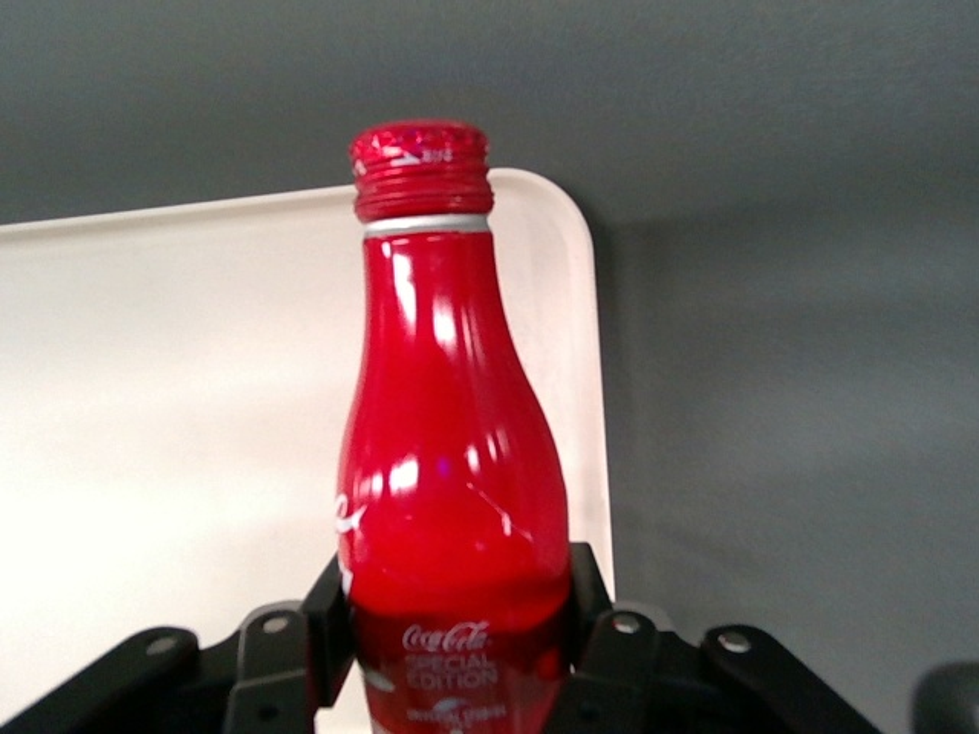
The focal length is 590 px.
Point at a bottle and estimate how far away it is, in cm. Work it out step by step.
Pixel: (453, 554)
Endpoints: (346, 433), (546, 423)
Span in the image = sqrt((546 - 346)^2 + (433 - 423)^2) = 200 px
Real span ≈ 3.9 cm
Depth = focal length * real span / span in the image = 590 * 3.9 / 200 = 11.5 cm
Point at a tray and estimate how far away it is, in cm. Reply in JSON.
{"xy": [181, 340], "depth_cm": 25.8}
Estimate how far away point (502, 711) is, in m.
0.109
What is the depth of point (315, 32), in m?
0.238
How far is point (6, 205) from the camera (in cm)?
26.2
